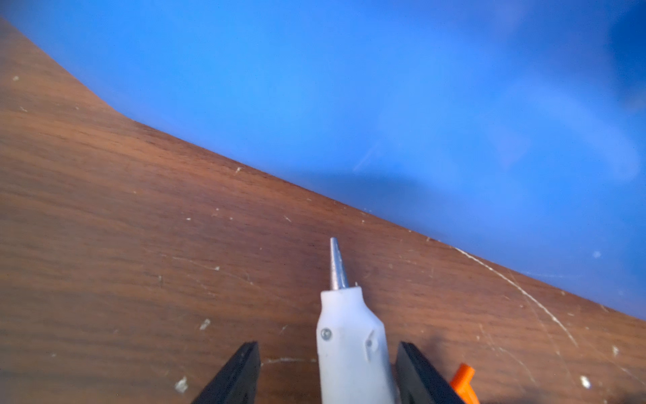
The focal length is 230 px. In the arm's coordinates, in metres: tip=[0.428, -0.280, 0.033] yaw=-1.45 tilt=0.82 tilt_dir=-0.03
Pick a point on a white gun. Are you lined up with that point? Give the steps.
White gun: pixel (349, 342)
Spot straight below the gripper: (323, 345)
Error right in the picture ≈ 0.006 m
Error up in the picture ≈ 0.003 m
Picture right, in the arm's axes = (cos(yaw), sin(yaw)) = (cos(-1.45), sin(-1.45)) = (0.121, -0.993)
Picture up, in the arm's axes = (-sin(yaw), cos(yaw)) = (0.993, 0.121)
Move = error right × picture right + error up × picture up = 0.006 × (0.121, -0.993) + 0.003 × (0.993, 0.121) = (0.004, -0.006) m
Target = tip + move = (0.428, -0.280) + (0.004, -0.006) = (0.432, -0.286) m
Distance to move = √(0.004² + (-0.006)²) = 0.007 m
Lined up (within 0.02 m)? 0.007 < 0.02, so yes
